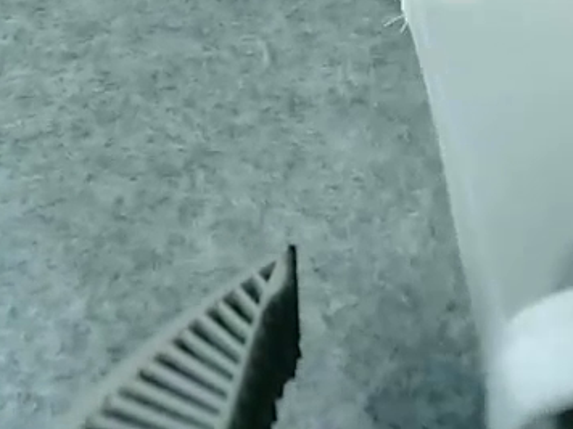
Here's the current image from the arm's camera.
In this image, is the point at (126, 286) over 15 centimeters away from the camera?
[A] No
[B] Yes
B
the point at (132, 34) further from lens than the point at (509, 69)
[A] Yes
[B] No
A
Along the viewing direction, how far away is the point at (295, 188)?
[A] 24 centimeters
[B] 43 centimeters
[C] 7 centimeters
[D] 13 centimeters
A
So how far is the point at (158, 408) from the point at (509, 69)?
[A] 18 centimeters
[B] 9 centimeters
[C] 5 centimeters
A
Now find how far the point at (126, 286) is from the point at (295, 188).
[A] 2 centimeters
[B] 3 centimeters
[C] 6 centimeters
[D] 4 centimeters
C
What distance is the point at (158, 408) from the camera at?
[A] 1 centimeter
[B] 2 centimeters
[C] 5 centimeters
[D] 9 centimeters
D
